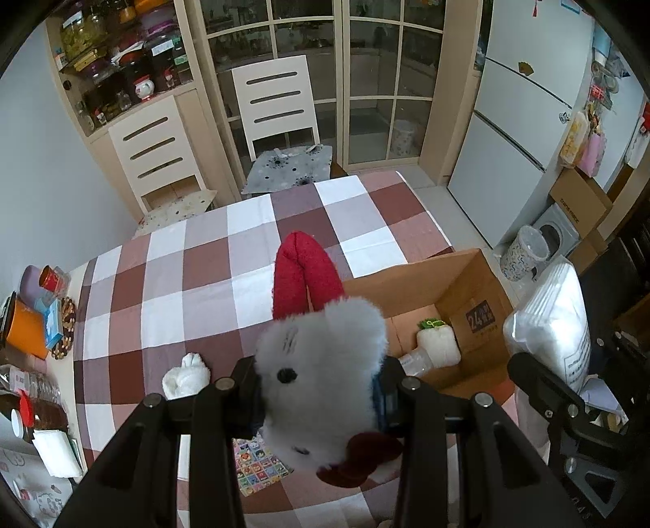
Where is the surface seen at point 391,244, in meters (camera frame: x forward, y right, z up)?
(0.391, 0.108, 0.042)

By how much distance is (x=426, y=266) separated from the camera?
247 mm

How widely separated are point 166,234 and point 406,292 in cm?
44.1

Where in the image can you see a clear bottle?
(417,360)

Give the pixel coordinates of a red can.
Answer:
(51, 278)

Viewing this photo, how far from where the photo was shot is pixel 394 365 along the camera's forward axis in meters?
0.093

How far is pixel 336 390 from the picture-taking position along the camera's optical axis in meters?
0.082

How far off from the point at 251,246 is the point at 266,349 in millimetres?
322

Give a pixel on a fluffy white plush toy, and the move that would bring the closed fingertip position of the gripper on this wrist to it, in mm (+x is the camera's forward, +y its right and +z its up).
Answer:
(321, 366), offset (-43, -1, 0)

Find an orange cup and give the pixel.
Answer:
[20, 333]

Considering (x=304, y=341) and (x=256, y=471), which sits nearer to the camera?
(x=304, y=341)

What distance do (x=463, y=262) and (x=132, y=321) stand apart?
0.519m

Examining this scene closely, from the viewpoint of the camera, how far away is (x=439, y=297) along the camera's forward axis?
328 millimetres

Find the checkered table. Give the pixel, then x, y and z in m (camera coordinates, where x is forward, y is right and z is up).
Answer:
(195, 284), at (0.368, -0.210, -0.023)

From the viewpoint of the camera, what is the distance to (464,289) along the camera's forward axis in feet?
0.929

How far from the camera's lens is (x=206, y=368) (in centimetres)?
29.2

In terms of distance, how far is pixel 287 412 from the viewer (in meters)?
0.080

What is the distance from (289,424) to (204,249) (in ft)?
1.260

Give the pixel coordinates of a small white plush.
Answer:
(185, 376)

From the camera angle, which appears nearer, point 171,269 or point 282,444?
point 282,444

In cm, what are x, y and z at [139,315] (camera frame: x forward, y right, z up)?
(34.4, -32.3, -7.8)

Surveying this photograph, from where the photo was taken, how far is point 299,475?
0.778 ft

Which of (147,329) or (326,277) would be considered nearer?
(326,277)
